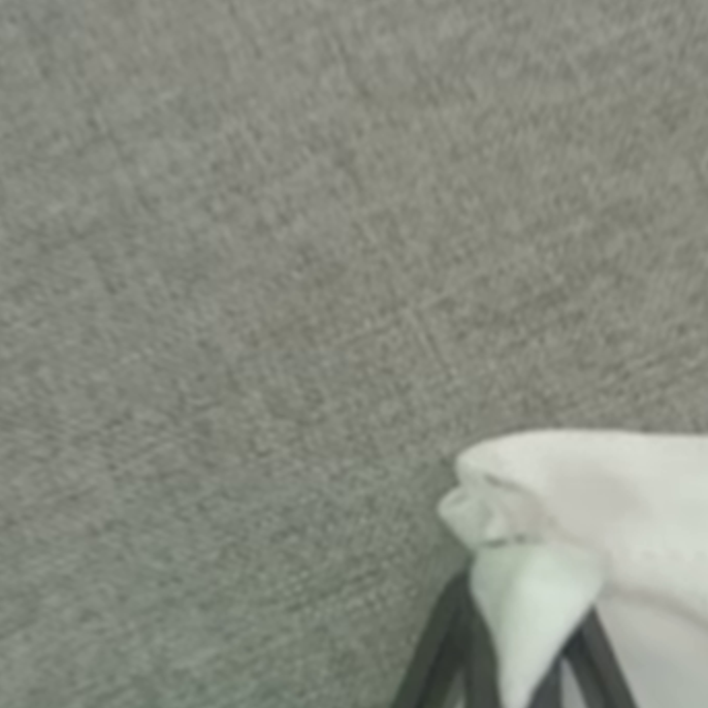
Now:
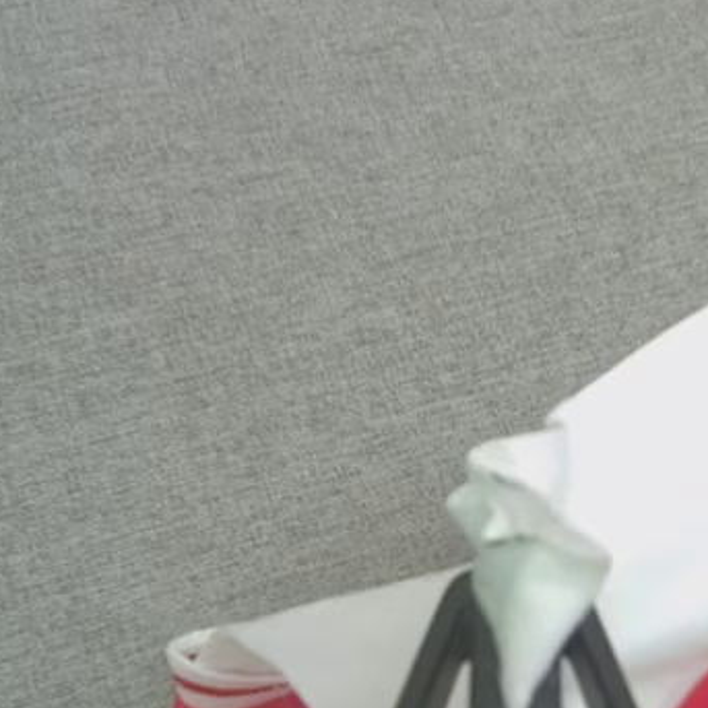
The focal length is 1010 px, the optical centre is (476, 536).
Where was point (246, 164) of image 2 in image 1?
[302, 638]
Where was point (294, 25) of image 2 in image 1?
[362, 209]
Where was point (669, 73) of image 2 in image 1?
out of view
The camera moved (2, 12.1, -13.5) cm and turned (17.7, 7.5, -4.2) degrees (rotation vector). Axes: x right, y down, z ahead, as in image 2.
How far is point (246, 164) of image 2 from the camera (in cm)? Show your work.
Same point in image 1: (302, 638)
Lens distortion: small
Corrected for the turn = (302, 638) rotated by (-17.7, -7.5, 4.2) degrees = (120, 964)
Shift in y = 964 - 164 = 800 px
Pixels from centre = 964 - 536 = 428 px
Depth = (focal length · move down - pixels from centre · move ahead) / shift = (1010 · 12.1 - 428 · (-13.5)) / 800 = (12221 - (-5778)) / 800 = 17999 / 800 = 22.5 cm
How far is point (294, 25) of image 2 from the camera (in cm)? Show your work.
Same point in image 1: (362, 209)
Lens distortion: small
Corrected for the turn = (362, 209) rotated by (-17.7, -7.5, 4.2) degrees = (246, 517)
Shift in y = 517 - 25 = 492 px
Pixels from centre = 517 - 536 = -19 px
Depth = (focal length · move down - pixels from centre · move ahead) / shift = (1010 · 12.1 - (-19) · (-13.5)) / 492 = (12221 - 256.5) / 492 = 11964.5 / 492 = 24.3 cm
